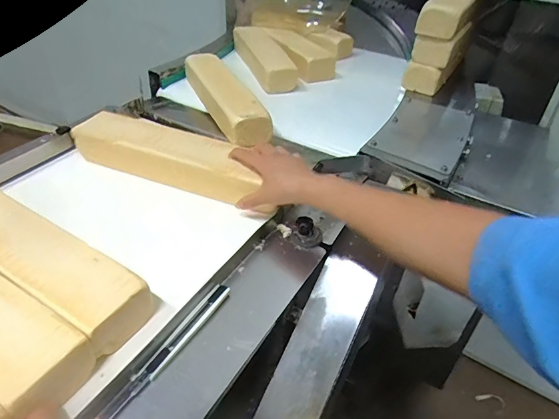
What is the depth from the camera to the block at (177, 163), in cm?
63.7
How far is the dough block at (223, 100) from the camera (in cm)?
81.3
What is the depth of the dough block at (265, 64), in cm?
99.7
